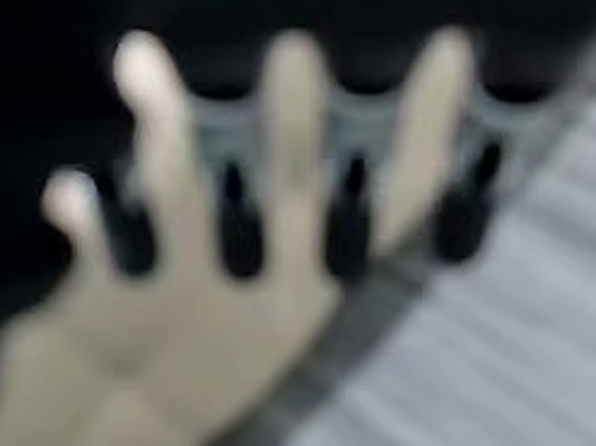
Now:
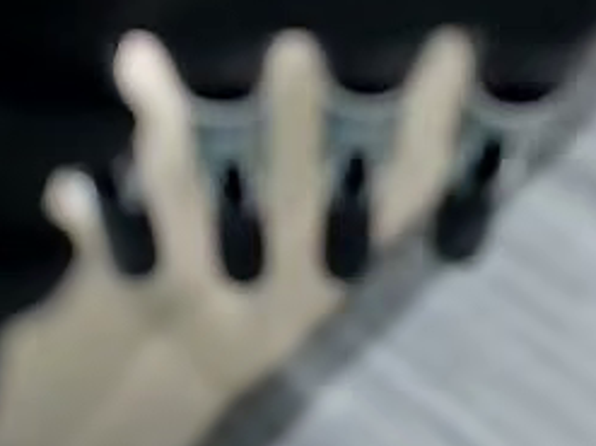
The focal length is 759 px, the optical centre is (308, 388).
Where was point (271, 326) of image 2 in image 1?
[240, 370]
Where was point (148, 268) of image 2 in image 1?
on the gripper
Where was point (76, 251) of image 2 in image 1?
on the gripper
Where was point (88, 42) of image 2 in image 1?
on the gripper
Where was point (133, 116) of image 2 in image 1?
on the gripper
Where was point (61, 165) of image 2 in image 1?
on the gripper
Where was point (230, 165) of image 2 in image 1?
on the gripper
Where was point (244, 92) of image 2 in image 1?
on the gripper
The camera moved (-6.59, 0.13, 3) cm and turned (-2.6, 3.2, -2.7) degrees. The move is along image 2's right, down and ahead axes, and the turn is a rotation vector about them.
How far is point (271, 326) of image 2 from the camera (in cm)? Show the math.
Same point in image 1: (240, 370)
Lens distortion: small
Without the rotation = (240, 370) rotated by (2.6, -3.2, 2.7) degrees = (199, 331)
Parallax in x = 199 − 271 = -72 px
Pixels from centre = 199 − 308 = -109 px
Depth = (focal length × move right − pixels from centre × move ahead) ÷ parallax = (759 × (-6.59) − (-109) × 3) ÷ (-72) = (-5001.81 − (-327)) ÷ (-72) = -4674.81 ÷ (-72) = 64.9 cm
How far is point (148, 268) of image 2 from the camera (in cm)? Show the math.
Same point in image 1: it moves with the camera, so can't triangulate
Depth ≈ 15.5 cm
